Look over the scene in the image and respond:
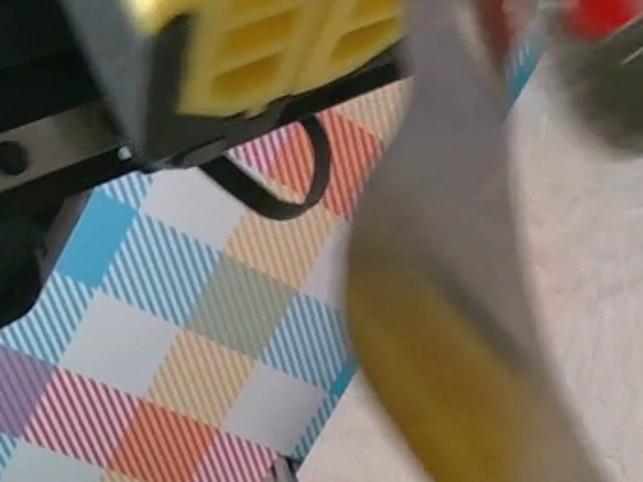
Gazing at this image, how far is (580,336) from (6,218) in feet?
1.27

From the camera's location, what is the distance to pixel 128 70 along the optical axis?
92 millimetres

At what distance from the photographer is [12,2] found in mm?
125

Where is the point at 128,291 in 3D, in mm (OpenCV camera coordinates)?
(-184, 51, 732)

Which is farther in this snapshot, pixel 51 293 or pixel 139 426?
pixel 139 426

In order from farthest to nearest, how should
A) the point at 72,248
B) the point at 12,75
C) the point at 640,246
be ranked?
the point at 72,248 → the point at 640,246 → the point at 12,75

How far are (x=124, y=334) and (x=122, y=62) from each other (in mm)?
680

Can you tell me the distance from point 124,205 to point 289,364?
23.1cm

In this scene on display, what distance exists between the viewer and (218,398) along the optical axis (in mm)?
777

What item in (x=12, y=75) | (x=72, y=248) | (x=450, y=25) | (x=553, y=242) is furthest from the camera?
(x=72, y=248)

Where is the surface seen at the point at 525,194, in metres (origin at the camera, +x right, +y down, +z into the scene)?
(0.168, -0.038, 0.598)

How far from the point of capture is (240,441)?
2.603 ft

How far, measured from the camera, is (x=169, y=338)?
0.75 meters

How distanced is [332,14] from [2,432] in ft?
2.47

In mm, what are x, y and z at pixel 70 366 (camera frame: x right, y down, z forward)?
(-244, 124, 738)

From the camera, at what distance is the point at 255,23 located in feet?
0.28

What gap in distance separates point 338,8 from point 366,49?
0.060 ft

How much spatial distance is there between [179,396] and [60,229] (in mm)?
567

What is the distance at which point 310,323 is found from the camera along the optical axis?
0.78 m

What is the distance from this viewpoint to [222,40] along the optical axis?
8.7 centimetres

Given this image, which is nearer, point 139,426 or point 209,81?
point 209,81

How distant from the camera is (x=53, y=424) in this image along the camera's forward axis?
749 mm

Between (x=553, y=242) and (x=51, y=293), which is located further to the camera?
(x=51, y=293)
